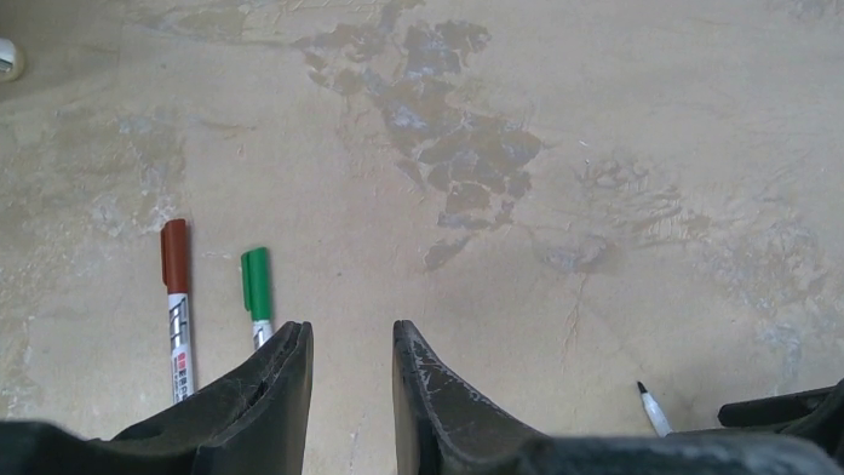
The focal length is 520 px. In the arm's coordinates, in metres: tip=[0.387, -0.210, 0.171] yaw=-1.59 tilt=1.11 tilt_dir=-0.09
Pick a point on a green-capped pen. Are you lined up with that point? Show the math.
Green-capped pen: pixel (256, 258)
Spot straight below the gripper: (326, 356)
Error right in the picture ≈ -0.042 m
Error up in the picture ≈ 0.053 m
Picture right, in the arm's axes = (cos(yaw), sin(yaw)) = (cos(-1.59), sin(-1.59)) = (-0.019, -1.000)
Picture up, in the arm's axes = (-sin(yaw), cos(yaw)) = (1.000, -0.019)
Move = error right · picture right + error up · picture up = -0.042 · (-0.019, -1.000) + 0.053 · (1.000, -0.019) = (0.054, 0.041) m
Target = tip + move = (0.387, -0.210) + (0.054, 0.041) = (0.441, -0.169) m
Distance to move = √(0.054² + 0.041²) = 0.068 m
Lined up (within 0.02 m)? 0.068 ≥ 0.02, so no
